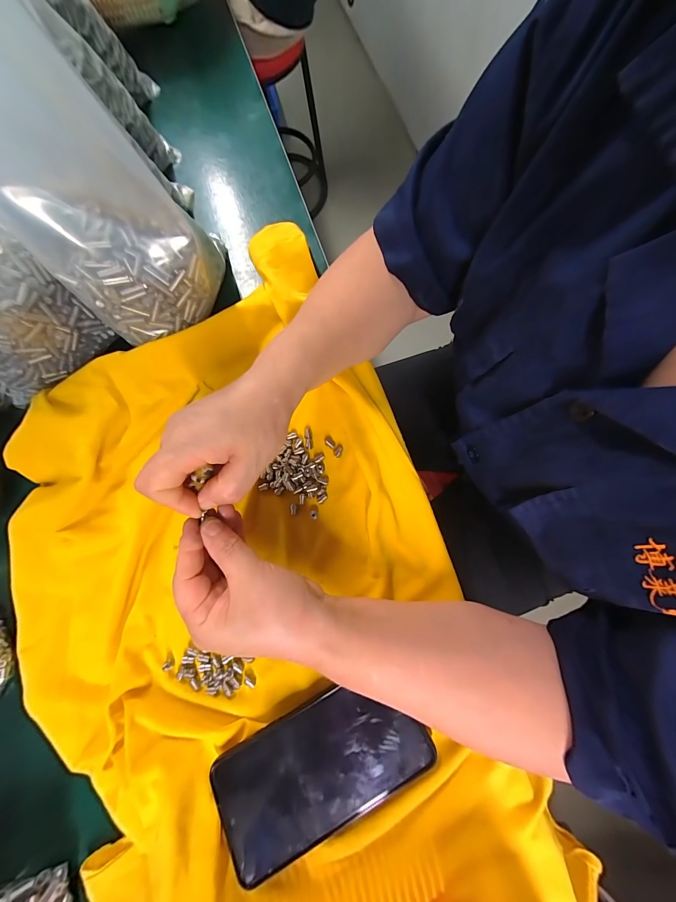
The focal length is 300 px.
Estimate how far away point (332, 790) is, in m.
0.225
